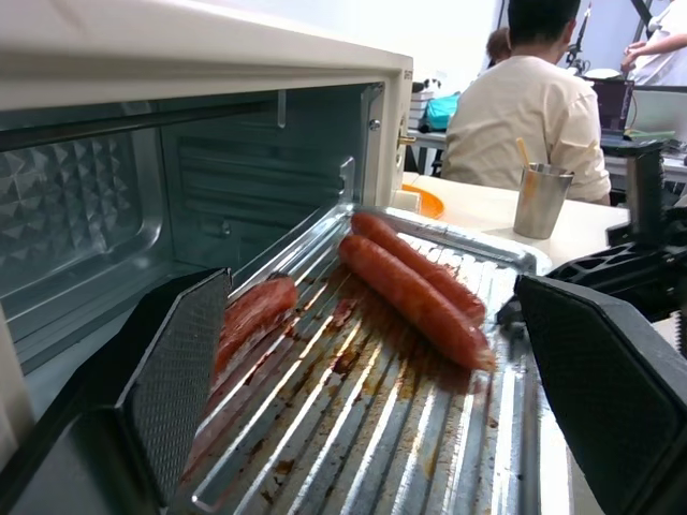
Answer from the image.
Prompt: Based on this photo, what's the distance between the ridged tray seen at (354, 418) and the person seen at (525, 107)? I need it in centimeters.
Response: 98.6

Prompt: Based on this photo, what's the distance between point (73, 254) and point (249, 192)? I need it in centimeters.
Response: 14.3

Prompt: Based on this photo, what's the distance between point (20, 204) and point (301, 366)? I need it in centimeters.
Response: 20.7

